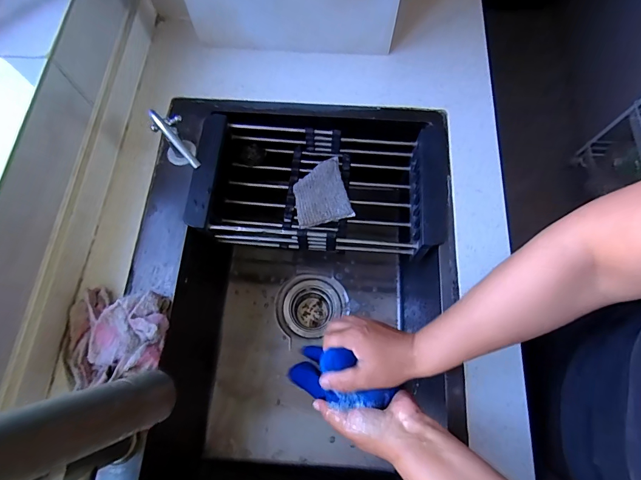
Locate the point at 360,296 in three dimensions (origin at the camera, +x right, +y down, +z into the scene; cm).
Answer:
(7.9, 11.0, 71.1)

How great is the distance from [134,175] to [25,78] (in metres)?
0.166

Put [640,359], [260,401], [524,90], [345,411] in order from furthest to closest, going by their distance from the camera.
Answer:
[524,90] → [260,401] → [345,411] → [640,359]

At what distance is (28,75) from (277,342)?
0.526 meters

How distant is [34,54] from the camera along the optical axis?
443 mm

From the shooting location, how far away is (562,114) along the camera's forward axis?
164.1 cm

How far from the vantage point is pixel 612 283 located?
309mm

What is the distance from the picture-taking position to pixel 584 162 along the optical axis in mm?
1265

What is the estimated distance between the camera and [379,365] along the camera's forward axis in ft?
1.307

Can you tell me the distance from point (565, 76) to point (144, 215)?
6.041ft

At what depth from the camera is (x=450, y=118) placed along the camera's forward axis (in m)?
0.586

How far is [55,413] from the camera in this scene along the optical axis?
12.5 centimetres

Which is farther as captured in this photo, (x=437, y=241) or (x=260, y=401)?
(x=260, y=401)

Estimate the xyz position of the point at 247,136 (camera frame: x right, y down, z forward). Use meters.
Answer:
(-0.124, -0.178, 0.623)

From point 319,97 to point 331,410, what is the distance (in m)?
0.468

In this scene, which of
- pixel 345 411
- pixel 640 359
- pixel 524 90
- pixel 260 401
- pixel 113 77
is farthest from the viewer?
pixel 524 90

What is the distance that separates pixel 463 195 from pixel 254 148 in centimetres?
35.8

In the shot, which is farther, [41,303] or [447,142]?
[447,142]

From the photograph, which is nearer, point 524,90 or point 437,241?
point 437,241

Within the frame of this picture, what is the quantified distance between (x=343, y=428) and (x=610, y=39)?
185.2 centimetres

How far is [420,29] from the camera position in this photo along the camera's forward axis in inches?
26.25

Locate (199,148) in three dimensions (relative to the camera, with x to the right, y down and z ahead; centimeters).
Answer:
(-19.1, -14.6, 57.3)

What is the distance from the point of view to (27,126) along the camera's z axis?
1.418 feet
